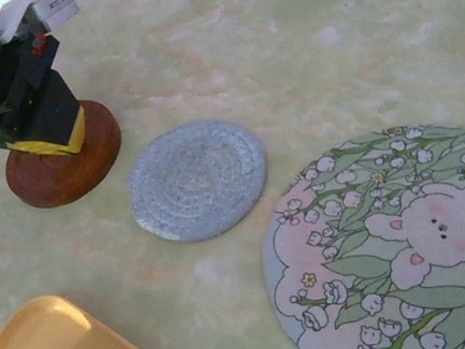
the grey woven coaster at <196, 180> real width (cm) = 10.3
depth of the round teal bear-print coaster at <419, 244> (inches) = 10.9
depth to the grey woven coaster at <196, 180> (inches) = 13.9
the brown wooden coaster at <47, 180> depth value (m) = 0.399
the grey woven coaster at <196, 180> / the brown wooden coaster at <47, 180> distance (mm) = 130
